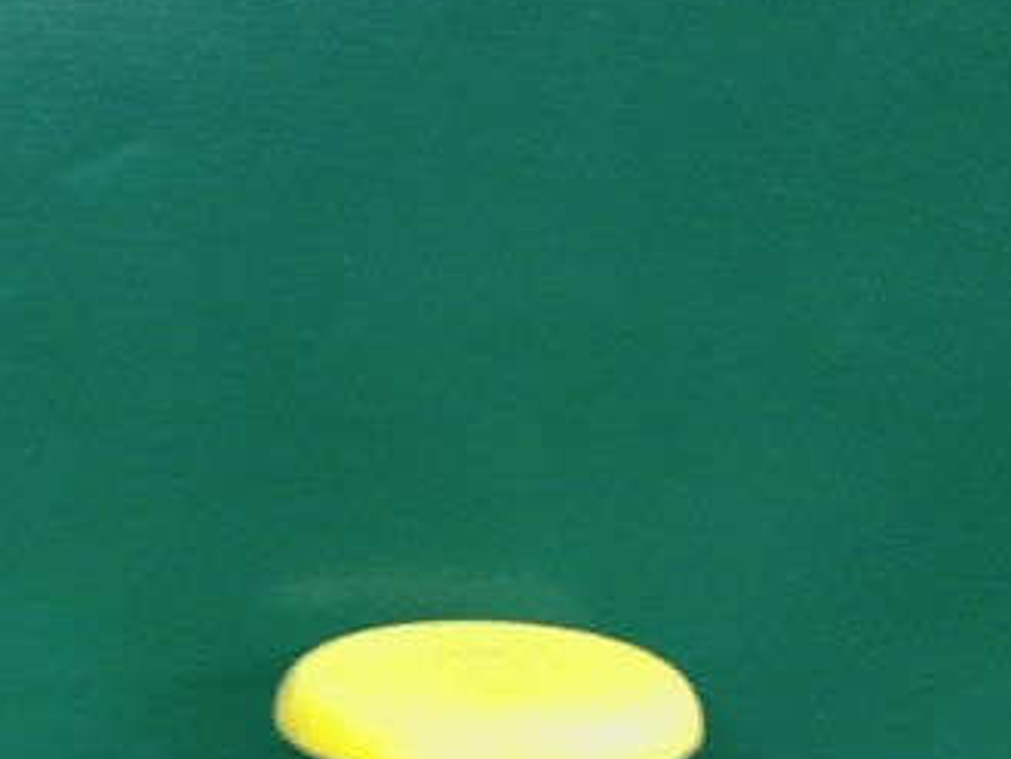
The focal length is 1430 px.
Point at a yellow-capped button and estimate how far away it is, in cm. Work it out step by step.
Location: (483, 732)
Edges: (284, 731), (702, 731)
Apparent size = 702 - 284 = 418 px
Physical size: about 3.9 cm
Depth = focal length * physical size / apparent size = 1430 * 3.9 / 418 = 13.3 cm
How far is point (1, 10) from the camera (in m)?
0.136
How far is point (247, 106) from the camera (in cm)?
13.9
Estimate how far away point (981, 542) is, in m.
0.150
